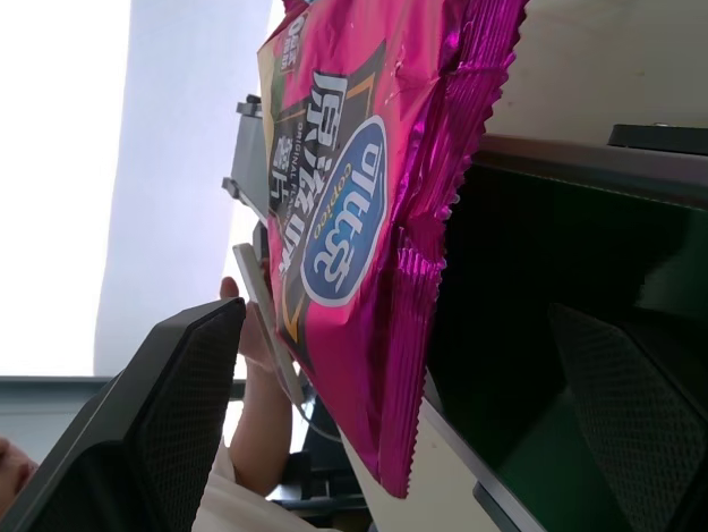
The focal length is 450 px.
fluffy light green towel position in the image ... Fluffy light green towel not visible.
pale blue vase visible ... N.
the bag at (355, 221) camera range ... 10 cm.
